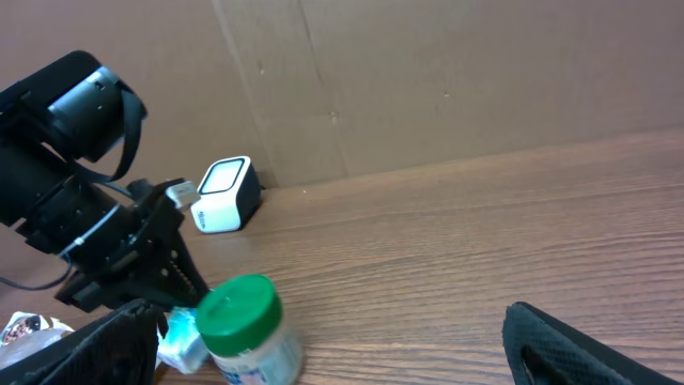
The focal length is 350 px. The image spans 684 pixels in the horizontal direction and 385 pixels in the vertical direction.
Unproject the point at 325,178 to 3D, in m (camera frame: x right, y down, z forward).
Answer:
(-0.026, -0.025, 0.679)

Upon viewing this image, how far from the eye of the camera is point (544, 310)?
294 mm

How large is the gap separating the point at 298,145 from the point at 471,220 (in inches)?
13.89

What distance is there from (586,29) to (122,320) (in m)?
0.62

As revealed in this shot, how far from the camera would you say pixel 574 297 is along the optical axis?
0.980 ft

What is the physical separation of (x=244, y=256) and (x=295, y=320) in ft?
0.57

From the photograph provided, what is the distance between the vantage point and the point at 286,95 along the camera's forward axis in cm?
61.9

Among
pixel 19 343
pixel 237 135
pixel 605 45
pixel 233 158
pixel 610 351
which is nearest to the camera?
pixel 610 351

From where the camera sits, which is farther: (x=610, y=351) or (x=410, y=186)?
(x=410, y=186)

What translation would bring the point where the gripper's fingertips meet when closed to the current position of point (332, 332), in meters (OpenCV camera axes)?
(-0.006, 0.102, 0.240)

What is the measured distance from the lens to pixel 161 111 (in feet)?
2.27

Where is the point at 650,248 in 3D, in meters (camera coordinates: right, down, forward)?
(0.295, 0.054, 0.325)

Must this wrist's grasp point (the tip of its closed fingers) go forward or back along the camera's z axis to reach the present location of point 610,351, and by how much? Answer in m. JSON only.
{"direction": "back", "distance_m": 0.029}

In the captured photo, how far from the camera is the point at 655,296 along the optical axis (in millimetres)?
280

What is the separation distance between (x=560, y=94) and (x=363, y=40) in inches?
12.31

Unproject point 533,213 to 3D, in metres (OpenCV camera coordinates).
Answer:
(0.236, 0.027, 0.416)

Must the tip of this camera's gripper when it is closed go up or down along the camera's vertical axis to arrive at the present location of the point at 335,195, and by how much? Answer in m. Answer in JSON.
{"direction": "up", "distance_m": 0.028}

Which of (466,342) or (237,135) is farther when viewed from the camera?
(237,135)

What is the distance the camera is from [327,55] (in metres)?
0.57

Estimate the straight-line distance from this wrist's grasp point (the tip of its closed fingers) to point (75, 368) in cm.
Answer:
5.8

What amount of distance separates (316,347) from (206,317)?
4.53 inches

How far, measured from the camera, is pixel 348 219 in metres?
0.52

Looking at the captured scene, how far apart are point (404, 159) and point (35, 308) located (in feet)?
2.08

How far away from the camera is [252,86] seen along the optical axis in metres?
0.62

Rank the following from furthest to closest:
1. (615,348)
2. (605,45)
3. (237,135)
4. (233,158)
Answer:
1. (237,135)
2. (233,158)
3. (605,45)
4. (615,348)

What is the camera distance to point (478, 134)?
0.58 m

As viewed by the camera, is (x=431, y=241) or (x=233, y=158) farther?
(x=233, y=158)
